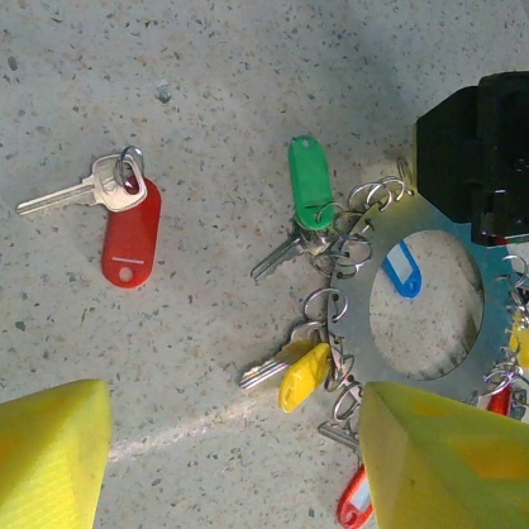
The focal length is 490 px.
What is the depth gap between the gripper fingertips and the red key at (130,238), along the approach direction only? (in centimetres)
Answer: around 11.9 cm
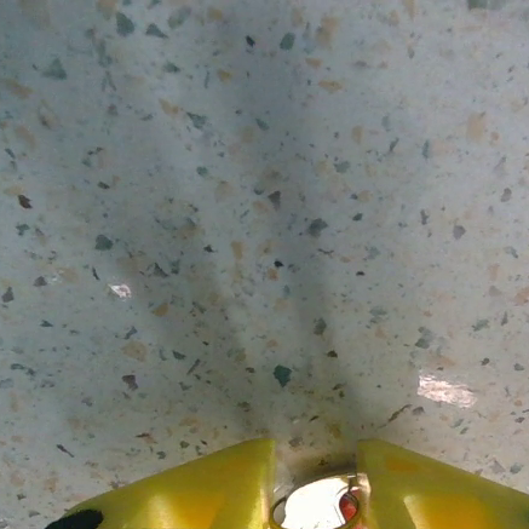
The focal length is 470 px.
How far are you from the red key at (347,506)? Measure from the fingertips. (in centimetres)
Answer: around 1.5 cm
